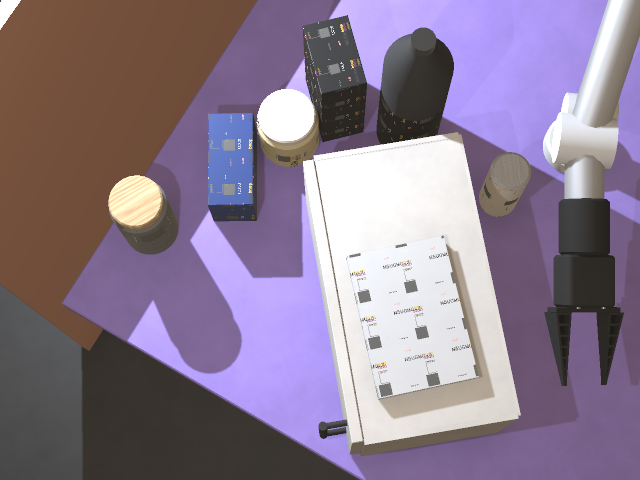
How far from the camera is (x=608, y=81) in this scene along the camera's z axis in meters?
1.318

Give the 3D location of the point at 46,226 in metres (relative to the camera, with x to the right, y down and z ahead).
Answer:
(-0.443, -0.022, 1.860)

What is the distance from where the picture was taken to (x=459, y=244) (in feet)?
4.615

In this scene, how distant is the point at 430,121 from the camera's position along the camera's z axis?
150.7 cm

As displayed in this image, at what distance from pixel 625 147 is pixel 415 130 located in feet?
1.086

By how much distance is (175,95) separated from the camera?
2.116 m

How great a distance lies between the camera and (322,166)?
1.434 metres

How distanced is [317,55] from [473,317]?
393 millimetres

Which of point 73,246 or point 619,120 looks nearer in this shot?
point 619,120

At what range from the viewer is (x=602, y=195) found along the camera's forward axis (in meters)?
1.343

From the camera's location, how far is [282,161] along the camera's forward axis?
5.285ft

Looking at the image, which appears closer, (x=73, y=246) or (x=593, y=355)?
(x=593, y=355)

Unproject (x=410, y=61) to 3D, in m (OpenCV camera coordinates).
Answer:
(0.109, -0.214, 1.377)

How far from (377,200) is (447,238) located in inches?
3.87

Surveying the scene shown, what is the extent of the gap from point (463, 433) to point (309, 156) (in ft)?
1.471

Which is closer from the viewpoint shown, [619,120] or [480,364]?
[480,364]

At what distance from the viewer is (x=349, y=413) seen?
1.356 meters

